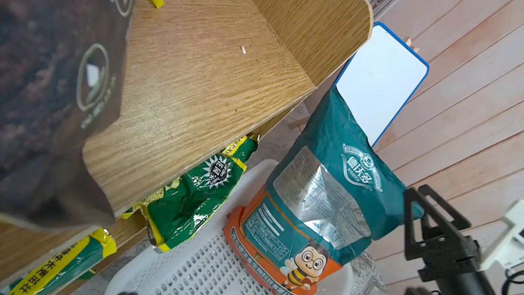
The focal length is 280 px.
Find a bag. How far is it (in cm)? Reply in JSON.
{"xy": [326, 204], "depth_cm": 39.1}
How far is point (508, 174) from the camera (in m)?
0.60
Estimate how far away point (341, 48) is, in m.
0.24
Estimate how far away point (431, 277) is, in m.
0.33
